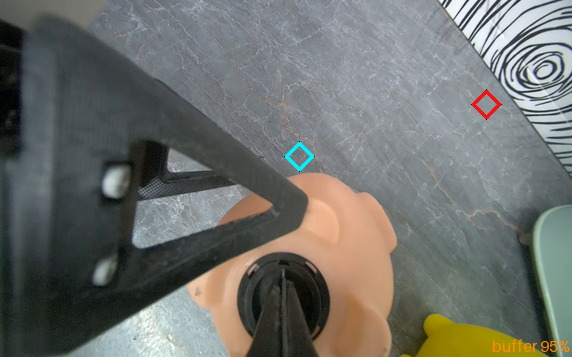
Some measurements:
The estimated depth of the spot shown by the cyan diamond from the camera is 21.2 cm.
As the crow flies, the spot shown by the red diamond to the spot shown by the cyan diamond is 26.5 cm.
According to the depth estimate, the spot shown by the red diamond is 26.3 cm from the camera.
